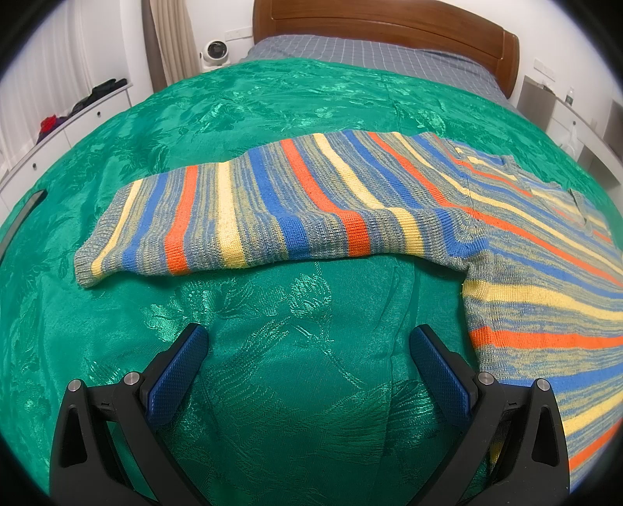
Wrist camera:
(1) Estimate how far from the lens the spot at [491, 309] is. [cm]
Solution: 9
(2) Depth reading at the spot at [351, 269] in cm?
Solution: 11
(3) Guess how far the spot at [263, 105] is from the lens. [cm]
Solution: 26
